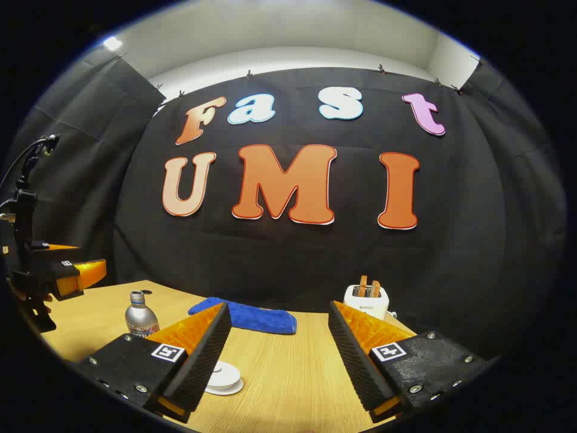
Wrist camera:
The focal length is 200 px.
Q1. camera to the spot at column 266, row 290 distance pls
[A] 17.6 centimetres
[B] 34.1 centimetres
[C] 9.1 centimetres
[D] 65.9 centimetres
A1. D

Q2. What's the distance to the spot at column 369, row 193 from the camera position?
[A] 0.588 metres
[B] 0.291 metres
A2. A

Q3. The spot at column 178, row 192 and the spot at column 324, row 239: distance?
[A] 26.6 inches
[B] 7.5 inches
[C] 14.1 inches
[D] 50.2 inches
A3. A

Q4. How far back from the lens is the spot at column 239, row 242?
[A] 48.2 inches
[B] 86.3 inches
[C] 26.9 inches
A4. C

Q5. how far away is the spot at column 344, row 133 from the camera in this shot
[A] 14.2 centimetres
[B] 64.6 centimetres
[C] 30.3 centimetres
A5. B

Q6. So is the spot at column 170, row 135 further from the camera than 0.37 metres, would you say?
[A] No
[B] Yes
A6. B

